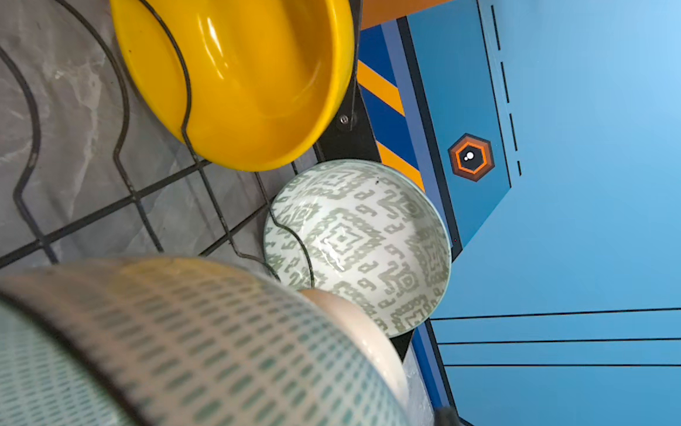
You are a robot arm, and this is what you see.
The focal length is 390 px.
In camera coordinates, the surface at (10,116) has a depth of 16.8 cm.
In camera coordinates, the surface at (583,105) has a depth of 31.2 cm.
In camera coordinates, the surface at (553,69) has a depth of 31.2 cm.
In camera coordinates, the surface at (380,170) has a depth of 24.0 cm.
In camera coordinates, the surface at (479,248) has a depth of 41.7 cm.
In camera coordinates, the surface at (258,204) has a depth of 27.0 cm.
